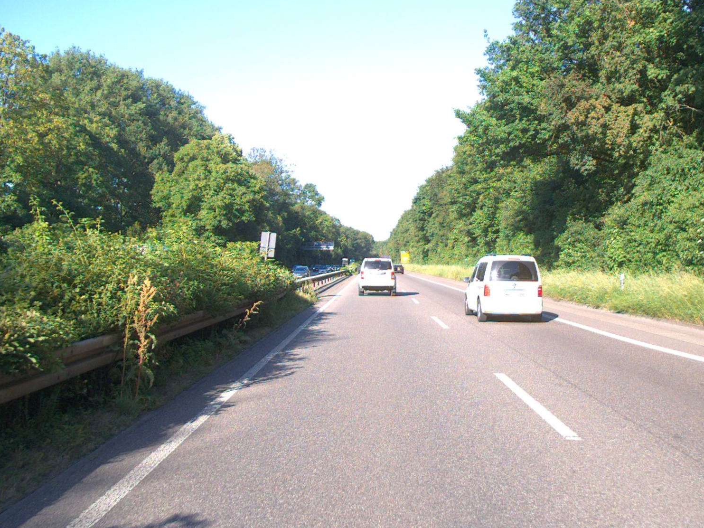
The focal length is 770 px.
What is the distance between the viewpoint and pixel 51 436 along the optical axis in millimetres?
6542

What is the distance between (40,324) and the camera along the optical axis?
5843 millimetres

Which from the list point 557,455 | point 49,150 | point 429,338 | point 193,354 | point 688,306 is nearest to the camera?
point 557,455

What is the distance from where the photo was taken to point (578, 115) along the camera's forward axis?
33.7 metres

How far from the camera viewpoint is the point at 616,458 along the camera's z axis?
604cm

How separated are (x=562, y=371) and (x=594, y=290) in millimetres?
18811

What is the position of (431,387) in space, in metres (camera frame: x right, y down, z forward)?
(0.99, 1.46, 9.48)

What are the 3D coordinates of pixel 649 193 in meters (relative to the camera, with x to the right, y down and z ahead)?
(12.12, -2.74, 30.64)

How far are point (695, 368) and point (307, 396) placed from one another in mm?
6194

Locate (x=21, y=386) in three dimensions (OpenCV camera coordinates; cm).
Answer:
(-255, 90, 607)

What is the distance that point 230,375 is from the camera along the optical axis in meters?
10.4

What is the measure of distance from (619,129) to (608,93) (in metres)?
3.53

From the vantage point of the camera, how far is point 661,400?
852 centimetres

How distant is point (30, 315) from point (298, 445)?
2.43 metres

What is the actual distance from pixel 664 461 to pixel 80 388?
5528 mm

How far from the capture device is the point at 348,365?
37.1ft

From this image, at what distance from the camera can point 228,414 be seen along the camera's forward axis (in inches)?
303

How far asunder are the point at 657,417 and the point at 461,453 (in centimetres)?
276

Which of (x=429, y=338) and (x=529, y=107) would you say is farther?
(x=529, y=107)

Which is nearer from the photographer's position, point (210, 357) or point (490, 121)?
point (210, 357)

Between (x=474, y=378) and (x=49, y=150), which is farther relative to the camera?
(x=49, y=150)

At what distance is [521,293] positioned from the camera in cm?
1952

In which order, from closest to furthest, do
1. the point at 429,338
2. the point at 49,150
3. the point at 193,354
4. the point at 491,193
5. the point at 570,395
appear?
the point at 570,395 < the point at 193,354 < the point at 429,338 < the point at 49,150 < the point at 491,193
